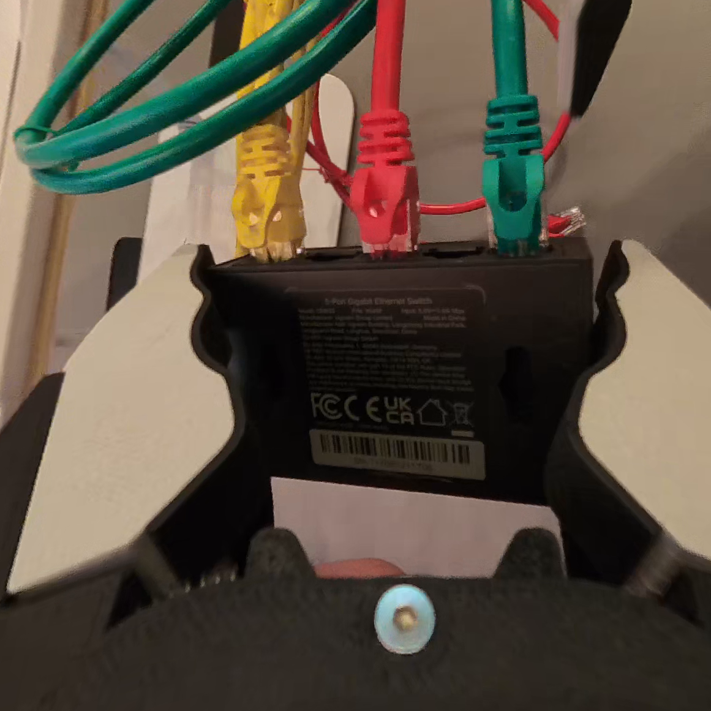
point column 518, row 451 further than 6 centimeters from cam Yes
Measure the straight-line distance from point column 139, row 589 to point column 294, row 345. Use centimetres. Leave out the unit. 6
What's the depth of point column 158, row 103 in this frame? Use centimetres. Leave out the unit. 9
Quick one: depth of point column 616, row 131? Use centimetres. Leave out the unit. 24
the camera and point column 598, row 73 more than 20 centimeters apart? No
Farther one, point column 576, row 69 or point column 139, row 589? point column 576, row 69
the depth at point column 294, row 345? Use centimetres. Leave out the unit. 11
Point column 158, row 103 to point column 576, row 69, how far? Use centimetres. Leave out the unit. 9
